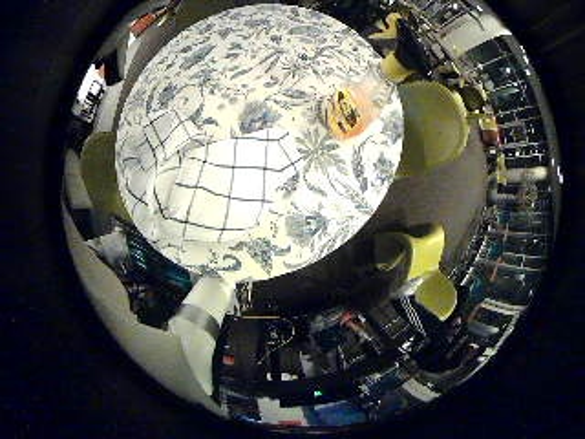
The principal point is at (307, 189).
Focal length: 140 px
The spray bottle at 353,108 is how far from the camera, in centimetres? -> 19.9
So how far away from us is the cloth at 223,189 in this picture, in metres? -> 0.200
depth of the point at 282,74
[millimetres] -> 268
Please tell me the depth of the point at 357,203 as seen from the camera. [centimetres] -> 29.7
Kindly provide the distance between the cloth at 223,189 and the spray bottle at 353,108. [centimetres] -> 24.6
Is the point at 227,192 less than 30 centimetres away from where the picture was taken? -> yes
